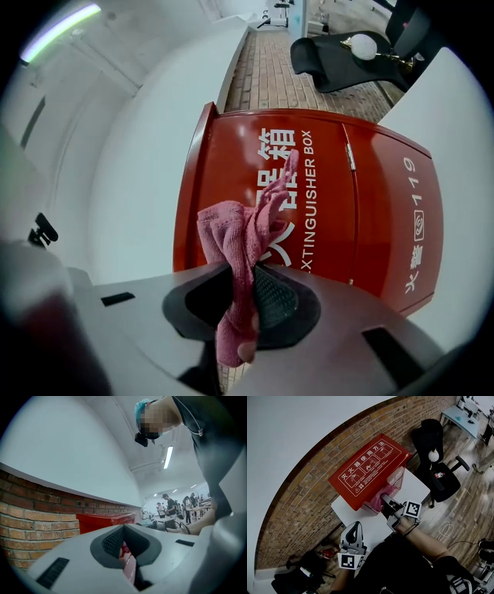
How much distance separates the camera from the pink cloth at <241, 232> (centimetres)? Use a full sentence.
Answer:
As far as I can tell, the pink cloth at <241, 232> is 9.8 cm from the camera.
Could you estimate how far the red fire extinguisher box at <347, 209> is from the camera (centimetres)? Use a full sentence.
Answer:
From the viewpoint of this photo, the red fire extinguisher box at <347, 209> is 10.2 cm away.
Give me the range from the camera to pixel <207, 156>. Measure in centimetres. Tell me briefly.
Answer:
Measured from the camera, pixel <207, 156> is 13.7 cm away.
